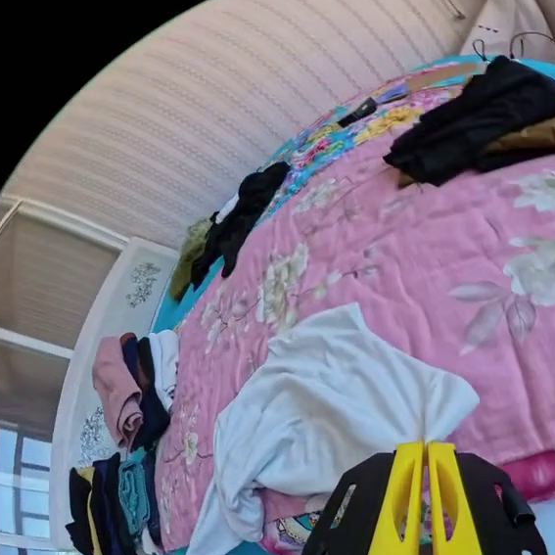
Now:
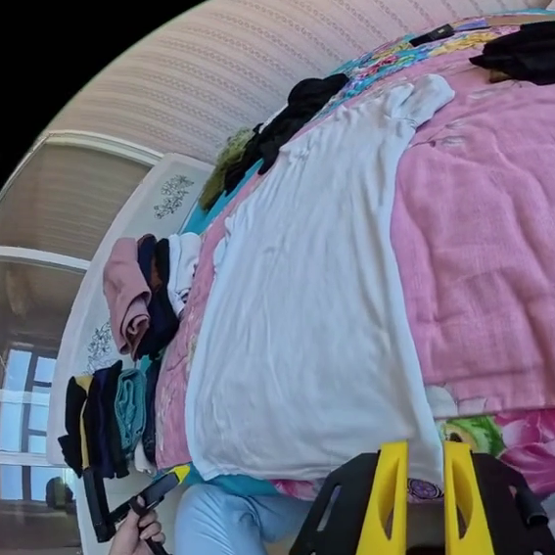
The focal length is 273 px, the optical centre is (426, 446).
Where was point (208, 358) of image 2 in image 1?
[207, 455]
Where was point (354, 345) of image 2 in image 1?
[323, 451]
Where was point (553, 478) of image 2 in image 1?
hidden
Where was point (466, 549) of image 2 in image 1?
moved
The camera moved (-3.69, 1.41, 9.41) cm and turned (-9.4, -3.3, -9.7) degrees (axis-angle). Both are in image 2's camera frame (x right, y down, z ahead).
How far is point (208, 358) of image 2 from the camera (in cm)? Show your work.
In image 1: (207, 455)
Lens distortion: too large to triangulate
Depth: about 31.6 cm
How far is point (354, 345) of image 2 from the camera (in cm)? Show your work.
In image 1: (323, 451)
Lens distortion: too large to triangulate
Depth: about 18.1 cm
